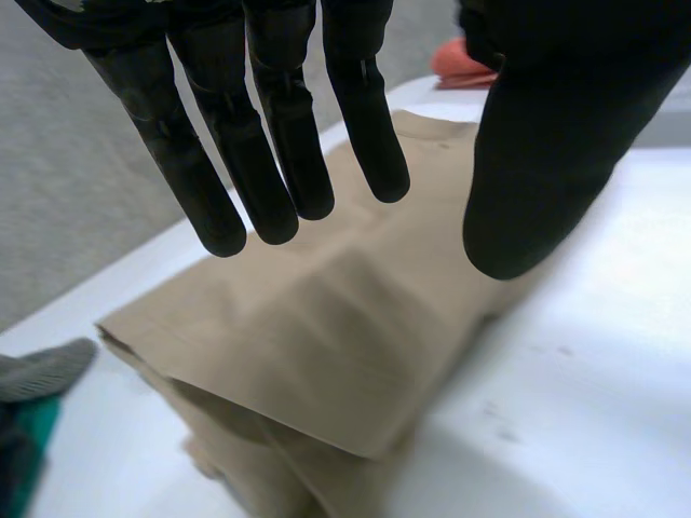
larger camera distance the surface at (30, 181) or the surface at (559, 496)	the surface at (30, 181)
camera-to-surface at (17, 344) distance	0.547 m
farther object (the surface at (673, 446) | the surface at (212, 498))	the surface at (212, 498)
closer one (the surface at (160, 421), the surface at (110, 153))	the surface at (160, 421)
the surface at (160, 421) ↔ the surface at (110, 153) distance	0.523 m
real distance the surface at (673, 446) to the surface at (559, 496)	0.054 m
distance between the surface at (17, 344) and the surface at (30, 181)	0.234 m
